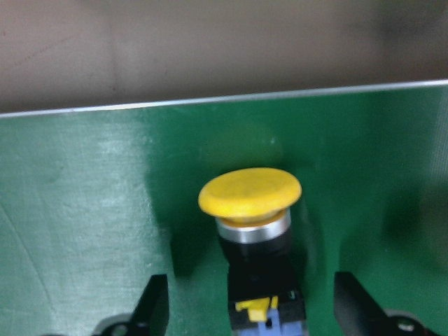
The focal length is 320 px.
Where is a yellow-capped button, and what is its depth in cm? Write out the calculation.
Location: (241, 195)
Endpoints: (199, 194), (300, 194)
Size in the image = 300 - 199 = 101 px
Real size ≈ 4.3 cm
Depth = focal length × real size / size in the image = 320 × 4.3 / 101 = 13.6 cm
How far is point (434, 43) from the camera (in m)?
0.19
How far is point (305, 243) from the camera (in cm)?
15.0
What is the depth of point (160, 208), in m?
0.15
